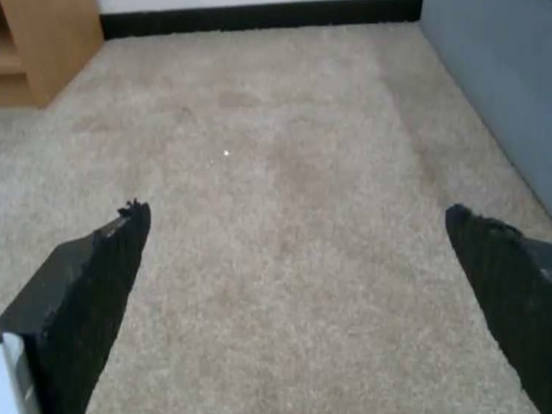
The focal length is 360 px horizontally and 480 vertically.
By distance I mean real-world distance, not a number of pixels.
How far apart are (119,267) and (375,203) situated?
416mm

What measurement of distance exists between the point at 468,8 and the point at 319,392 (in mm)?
577

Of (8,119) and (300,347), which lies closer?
(300,347)

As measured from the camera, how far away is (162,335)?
0.355 metres

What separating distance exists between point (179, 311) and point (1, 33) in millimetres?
781

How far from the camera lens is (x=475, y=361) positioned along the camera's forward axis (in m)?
0.325

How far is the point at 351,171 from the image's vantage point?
20.66 inches

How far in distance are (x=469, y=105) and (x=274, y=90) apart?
0.348 metres

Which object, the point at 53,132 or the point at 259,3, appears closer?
the point at 53,132

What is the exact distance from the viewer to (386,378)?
0.317 meters

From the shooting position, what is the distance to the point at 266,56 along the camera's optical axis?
2.719ft

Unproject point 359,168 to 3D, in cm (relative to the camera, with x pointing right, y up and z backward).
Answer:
(12.1, 4.2, -53.0)

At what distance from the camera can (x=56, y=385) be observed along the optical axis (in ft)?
0.229

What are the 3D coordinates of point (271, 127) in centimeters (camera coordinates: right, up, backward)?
(-0.7, 10.1, -62.0)

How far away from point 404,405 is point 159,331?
0.768 ft

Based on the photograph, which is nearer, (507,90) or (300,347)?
(300,347)

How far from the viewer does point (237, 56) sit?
83.7 cm

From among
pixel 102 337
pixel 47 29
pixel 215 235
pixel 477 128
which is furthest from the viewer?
pixel 47 29

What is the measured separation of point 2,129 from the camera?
0.661 m

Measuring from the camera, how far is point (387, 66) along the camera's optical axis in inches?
30.16

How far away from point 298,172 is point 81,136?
1.288 feet

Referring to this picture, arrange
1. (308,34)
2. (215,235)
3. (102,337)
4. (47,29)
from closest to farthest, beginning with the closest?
(102,337)
(215,235)
(47,29)
(308,34)

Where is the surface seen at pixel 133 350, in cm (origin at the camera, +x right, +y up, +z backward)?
(-13.7, -10.4, -34.5)
